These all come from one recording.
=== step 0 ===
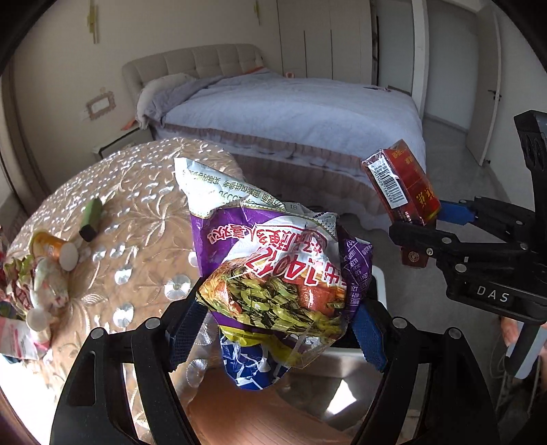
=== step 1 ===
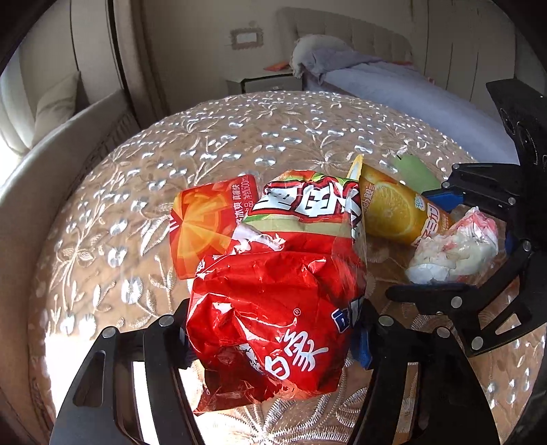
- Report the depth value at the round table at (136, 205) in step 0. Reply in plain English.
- Looks like 24.4 cm.
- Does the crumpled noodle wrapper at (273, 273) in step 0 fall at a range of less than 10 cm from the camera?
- yes
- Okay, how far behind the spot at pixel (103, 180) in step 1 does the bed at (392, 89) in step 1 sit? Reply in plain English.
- Close to 53.1 cm.
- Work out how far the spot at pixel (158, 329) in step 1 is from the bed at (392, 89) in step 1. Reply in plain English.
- My estimate is 122.6 cm.
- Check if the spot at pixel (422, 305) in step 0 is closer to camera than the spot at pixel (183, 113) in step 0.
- yes
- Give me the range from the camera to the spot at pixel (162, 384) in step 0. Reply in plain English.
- I'd say 4.2 cm.
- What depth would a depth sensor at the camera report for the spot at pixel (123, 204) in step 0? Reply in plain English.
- Somewhere near 25.1 cm.
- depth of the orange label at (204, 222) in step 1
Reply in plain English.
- 11.6 cm or so.
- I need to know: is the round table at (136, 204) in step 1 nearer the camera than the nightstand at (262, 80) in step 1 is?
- yes
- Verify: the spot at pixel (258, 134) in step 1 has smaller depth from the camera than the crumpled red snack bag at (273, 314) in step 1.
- no
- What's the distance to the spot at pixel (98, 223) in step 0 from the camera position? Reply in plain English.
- About 21.9 cm.
